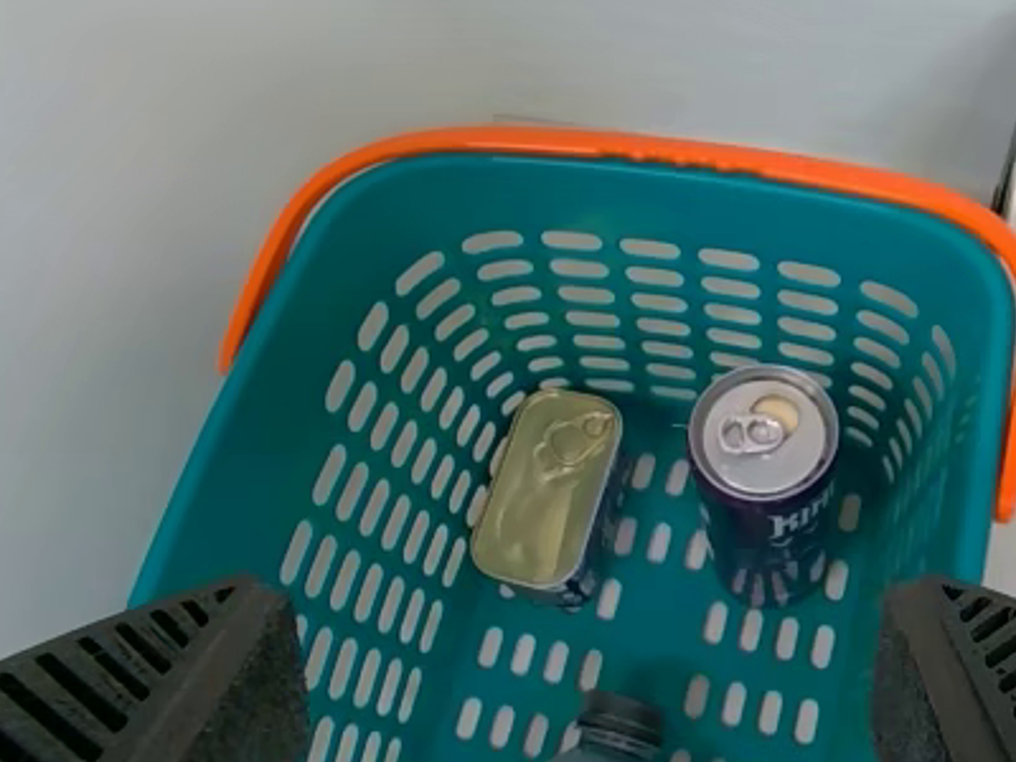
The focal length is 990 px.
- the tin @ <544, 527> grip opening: 2.4 inches
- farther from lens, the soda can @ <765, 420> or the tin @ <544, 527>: The tin
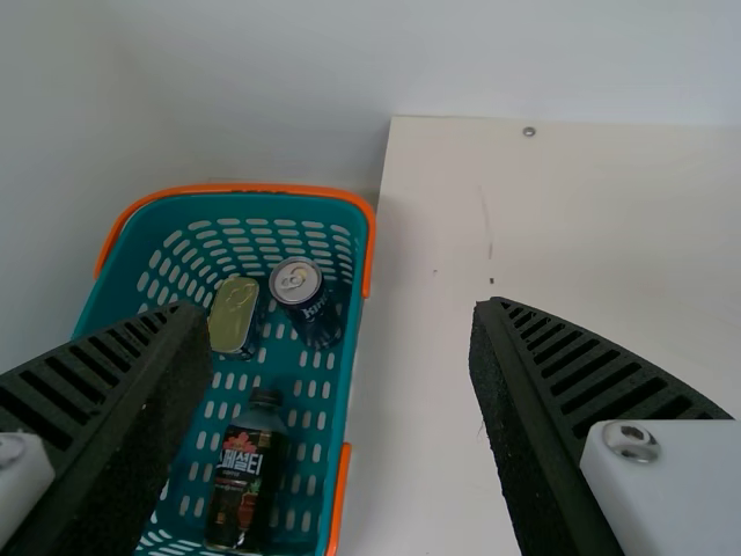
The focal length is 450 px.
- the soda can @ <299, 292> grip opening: 1.9 inches
